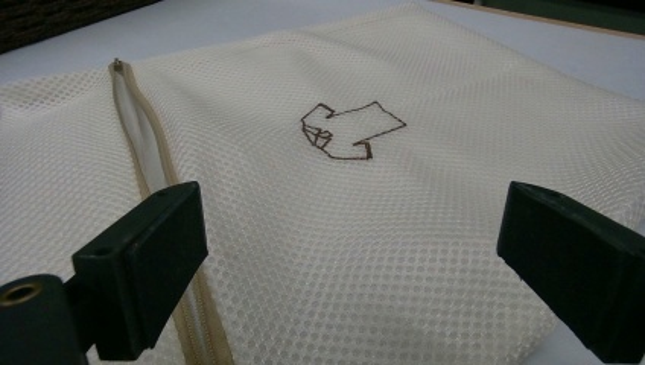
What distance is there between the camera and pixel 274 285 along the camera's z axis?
0.466 feet

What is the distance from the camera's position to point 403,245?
0.510ft

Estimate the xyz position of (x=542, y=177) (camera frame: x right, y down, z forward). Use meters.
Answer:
(0.136, -0.004, 0.201)

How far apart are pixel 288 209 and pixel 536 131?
0.610ft

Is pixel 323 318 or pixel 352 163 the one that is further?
pixel 352 163

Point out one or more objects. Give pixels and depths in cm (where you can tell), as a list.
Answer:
- zipper [140,152]: 19.2 cm
- mesh bag [425,198]

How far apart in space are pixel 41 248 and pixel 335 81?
0.699 feet

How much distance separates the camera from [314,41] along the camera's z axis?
0.309 m

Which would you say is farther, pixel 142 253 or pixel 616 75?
pixel 616 75

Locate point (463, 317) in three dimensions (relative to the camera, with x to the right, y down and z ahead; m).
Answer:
(0.057, 0.054, 0.132)

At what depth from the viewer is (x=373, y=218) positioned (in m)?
0.171

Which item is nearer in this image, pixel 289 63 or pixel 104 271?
pixel 104 271

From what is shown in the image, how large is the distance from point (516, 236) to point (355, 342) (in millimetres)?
72

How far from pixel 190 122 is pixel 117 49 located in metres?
0.167

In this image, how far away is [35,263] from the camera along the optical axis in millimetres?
147

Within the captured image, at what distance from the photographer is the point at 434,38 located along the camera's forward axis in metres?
0.324

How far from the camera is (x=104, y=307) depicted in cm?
6.2

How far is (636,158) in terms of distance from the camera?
0.209 meters
